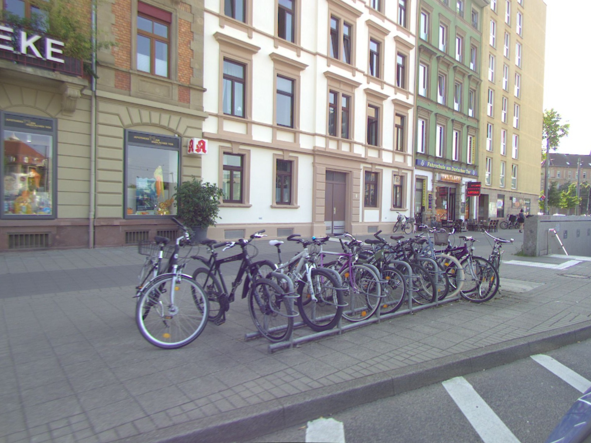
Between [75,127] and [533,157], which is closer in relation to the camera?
[75,127]

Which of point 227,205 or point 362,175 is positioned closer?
point 227,205

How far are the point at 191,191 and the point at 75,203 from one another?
3374 millimetres

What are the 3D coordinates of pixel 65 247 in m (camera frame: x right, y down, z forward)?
(-6.64, 0.71, 10.58)

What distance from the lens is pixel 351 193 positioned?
18.6m

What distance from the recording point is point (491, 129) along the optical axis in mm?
29899

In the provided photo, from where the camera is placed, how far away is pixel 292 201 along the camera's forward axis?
16315 millimetres

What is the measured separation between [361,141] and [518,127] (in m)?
22.7

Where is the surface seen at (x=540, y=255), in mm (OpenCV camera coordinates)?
(7844, 1038, 11753)

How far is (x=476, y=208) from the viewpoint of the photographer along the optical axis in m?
28.6

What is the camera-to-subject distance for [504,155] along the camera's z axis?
103 feet

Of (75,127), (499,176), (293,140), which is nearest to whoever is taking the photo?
(75,127)

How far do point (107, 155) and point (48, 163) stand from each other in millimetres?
1610

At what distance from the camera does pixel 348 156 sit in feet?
59.2

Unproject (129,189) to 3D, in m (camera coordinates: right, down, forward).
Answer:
(-5.61, -1.03, 12.34)

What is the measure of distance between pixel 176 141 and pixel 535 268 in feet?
37.0

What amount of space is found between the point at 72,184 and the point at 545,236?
1506 centimetres

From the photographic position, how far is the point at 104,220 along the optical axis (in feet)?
36.3

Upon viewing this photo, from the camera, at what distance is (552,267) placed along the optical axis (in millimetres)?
9412

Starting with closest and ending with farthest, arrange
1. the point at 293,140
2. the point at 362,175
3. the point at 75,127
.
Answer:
the point at 75,127, the point at 293,140, the point at 362,175

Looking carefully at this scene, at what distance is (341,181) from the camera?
60.8 feet

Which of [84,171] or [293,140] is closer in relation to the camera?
[84,171]

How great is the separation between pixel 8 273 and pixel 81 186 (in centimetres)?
429
